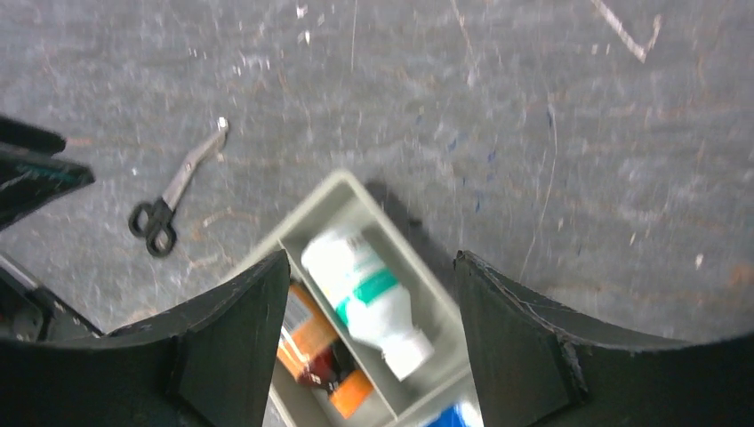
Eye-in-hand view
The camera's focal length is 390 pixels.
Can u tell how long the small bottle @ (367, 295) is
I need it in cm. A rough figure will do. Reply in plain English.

Maybe 10 centimeters.

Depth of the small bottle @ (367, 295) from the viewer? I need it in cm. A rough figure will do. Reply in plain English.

That's 23 centimeters.

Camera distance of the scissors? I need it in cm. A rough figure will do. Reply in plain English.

Looks like 36 centimeters.

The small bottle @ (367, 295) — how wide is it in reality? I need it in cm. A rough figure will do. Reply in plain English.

About 4 centimeters, judging by the image.

